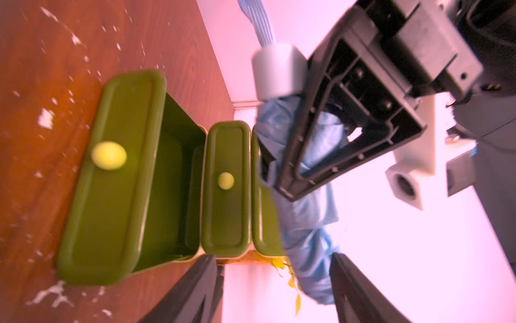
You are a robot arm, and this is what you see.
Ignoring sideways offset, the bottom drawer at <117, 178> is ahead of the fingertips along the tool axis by 83 mm.
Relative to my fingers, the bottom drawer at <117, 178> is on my left.
